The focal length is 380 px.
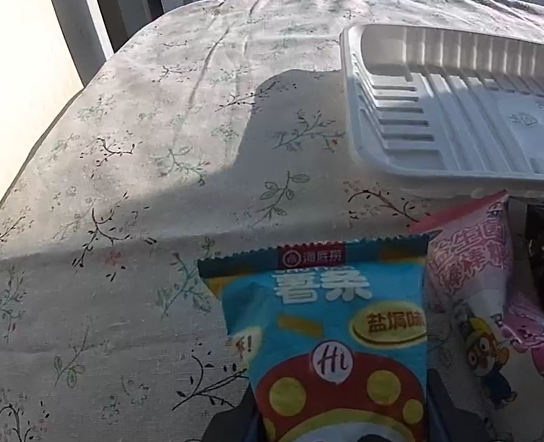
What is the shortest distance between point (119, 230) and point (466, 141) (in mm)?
206

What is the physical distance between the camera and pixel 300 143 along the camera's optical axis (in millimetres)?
222

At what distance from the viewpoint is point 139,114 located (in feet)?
0.94

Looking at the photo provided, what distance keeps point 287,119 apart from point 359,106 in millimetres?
62

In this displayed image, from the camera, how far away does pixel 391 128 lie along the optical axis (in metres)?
0.22

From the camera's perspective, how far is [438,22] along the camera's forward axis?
0.36 metres

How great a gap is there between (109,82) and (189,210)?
0.803ft

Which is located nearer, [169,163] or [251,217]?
[251,217]

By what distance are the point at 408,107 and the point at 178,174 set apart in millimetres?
151

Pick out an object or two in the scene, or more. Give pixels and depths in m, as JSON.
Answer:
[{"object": "white tray", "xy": [505, 120], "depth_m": 0.218}, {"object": "floral tablecloth", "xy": [128, 176], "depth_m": 0.231}]

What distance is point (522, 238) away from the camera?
135 mm

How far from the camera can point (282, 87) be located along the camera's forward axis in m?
0.27

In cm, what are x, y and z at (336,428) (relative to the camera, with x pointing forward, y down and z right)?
(8.3, 5.1, 1.5)

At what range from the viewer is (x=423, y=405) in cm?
8.4

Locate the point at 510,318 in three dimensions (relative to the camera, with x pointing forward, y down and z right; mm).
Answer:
(105, 31, 79)

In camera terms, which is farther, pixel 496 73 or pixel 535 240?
pixel 496 73

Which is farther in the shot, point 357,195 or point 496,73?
point 496,73

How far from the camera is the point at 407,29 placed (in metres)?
0.27
